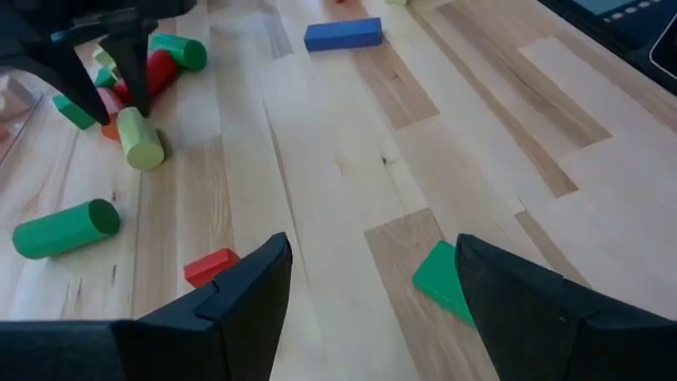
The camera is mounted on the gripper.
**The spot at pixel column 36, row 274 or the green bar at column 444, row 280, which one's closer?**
green bar at column 444, row 280

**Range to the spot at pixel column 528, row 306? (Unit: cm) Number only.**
7.2

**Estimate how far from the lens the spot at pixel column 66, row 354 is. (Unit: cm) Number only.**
3.6

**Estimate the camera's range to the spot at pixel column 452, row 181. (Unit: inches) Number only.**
9.1

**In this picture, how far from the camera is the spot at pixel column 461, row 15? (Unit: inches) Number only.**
12.9

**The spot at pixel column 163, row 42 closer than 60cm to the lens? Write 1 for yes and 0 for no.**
1

